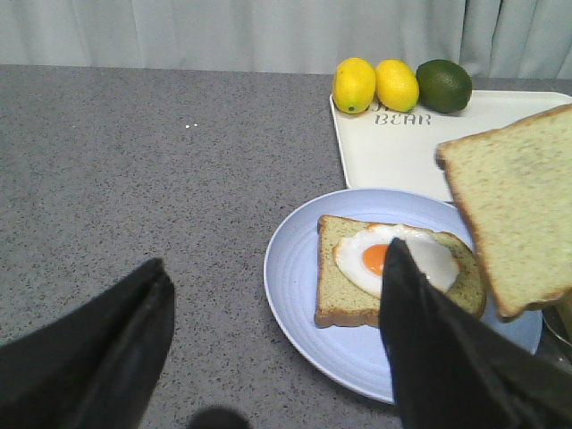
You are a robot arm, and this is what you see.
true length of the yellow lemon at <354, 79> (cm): 8
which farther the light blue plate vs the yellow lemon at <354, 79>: yellow lemon
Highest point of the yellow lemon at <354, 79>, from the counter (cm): 7
